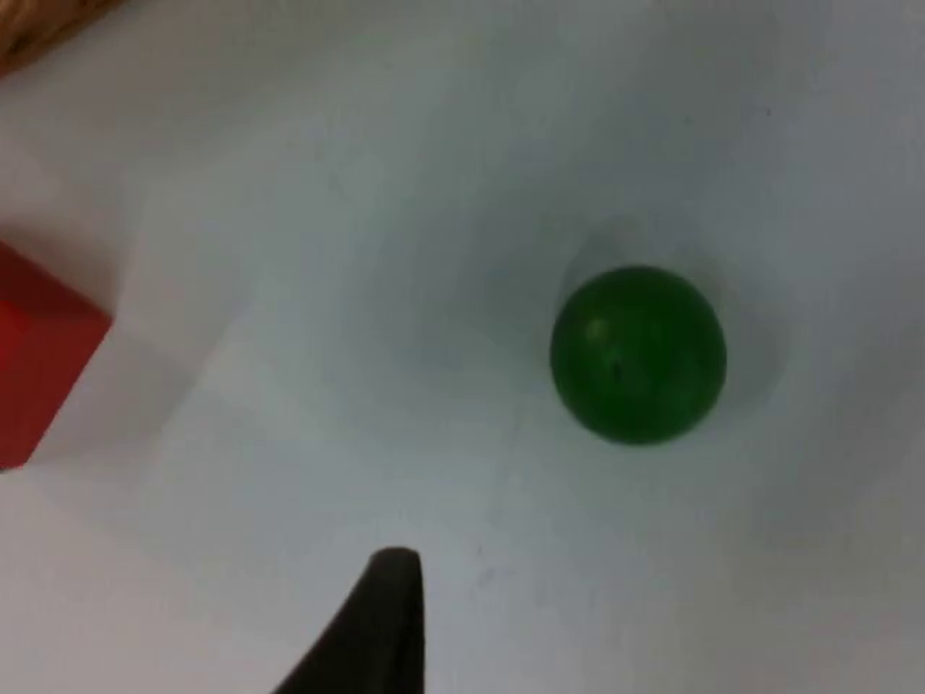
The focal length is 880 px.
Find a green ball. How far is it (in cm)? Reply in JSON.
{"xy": [638, 354], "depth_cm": 21.0}
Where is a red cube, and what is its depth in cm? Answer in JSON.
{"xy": [52, 328], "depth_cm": 21.5}
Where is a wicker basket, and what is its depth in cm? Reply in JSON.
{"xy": [49, 28], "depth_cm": 22.6}
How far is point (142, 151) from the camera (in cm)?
24.8
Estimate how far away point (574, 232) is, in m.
0.247
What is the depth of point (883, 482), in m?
0.249
